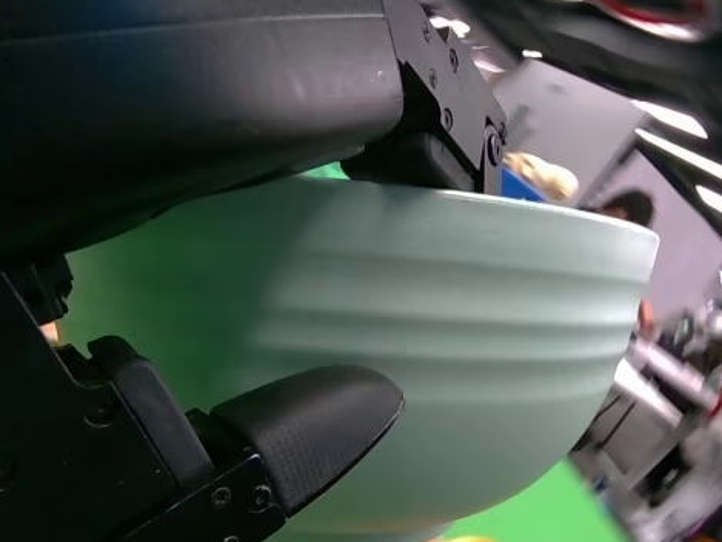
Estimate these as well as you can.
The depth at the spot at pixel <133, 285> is 4.4 in.
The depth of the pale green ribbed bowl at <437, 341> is 4.2 in.
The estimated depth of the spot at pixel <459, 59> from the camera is 4.4 in.
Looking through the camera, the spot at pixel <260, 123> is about 2.4 in away.
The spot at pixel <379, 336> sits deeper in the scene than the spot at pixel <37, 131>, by 2.2 in.
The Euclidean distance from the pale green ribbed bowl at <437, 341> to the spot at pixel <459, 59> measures 2.1 in.
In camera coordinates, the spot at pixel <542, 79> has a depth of 62.1 in.
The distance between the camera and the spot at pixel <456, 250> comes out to 4.0 in.
